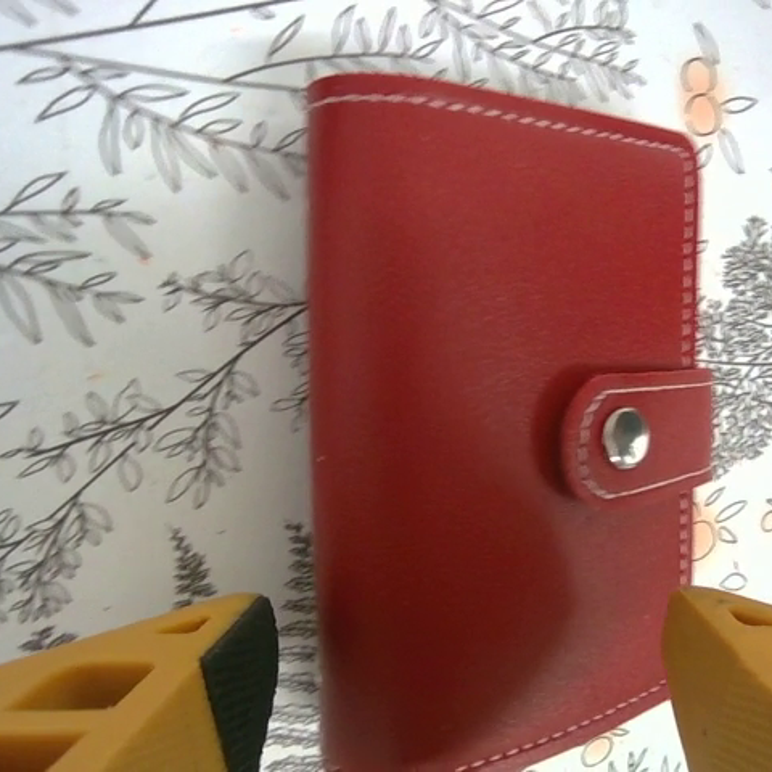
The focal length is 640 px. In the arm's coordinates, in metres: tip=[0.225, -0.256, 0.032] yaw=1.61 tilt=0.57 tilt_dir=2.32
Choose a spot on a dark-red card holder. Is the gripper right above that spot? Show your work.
Dark-red card holder: at (494, 418)
Where the gripper would land: (457, 613)
Error right in the picture ≈ 0.006 m
Error up in the picture ≈ 0.030 m
Picture right, in the arm's axes = (cos(yaw), sin(yaw)) = (cos(1.61), sin(1.61)) = (-0.039, 0.999)
Picture up, in the arm's axes = (-sin(yaw), cos(yaw)) = (-0.999, -0.039)
Move = error right · picture right + error up · picture up = 0.006 · (-0.039, 0.999) + 0.030 · (-0.999, -0.039) = (-0.030, 0.005) m
New position = tip + move = (0.225, -0.256) + (-0.030, 0.005) = (0.195, -0.251) m
Length of the move = √((-0.030)² + 0.005²) = 0.030 m
Lined up (within 0.02 m)? 0.030 ≥ 0.02, so no
